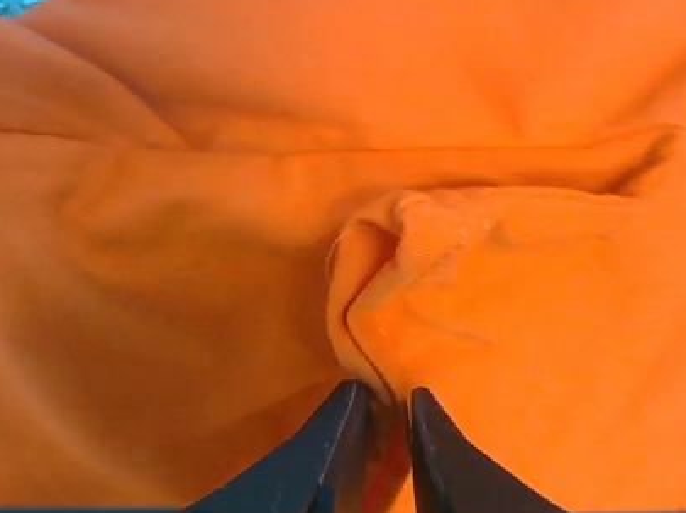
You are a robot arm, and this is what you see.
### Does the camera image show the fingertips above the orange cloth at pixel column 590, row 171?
No

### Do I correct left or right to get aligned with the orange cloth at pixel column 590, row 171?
Right

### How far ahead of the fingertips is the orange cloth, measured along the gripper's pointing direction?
Around 3.7cm

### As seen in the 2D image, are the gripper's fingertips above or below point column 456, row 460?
Above

